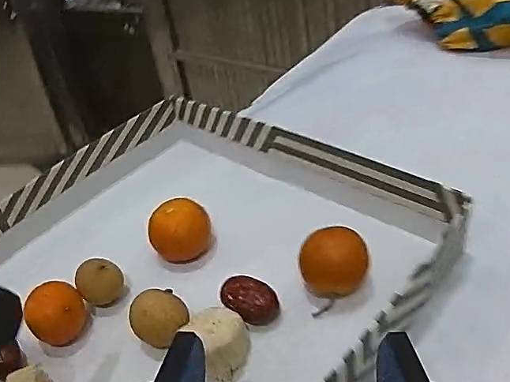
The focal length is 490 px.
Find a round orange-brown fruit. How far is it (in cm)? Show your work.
Location: (180, 230)
Edges: (171, 199), (187, 261)
Apparent span = √((187 − 171)² + (261 − 199)²) = 64 px
Physical span ≈ 3.4 cm
Depth = focal length × physical span ÷ apparent span = 490 × 3.4 ÷ 64 = 26.0 cm
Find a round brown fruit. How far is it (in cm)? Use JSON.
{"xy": [158, 312], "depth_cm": 20.3}
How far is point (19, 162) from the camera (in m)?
2.078
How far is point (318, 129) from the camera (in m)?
0.348
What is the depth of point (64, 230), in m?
0.291
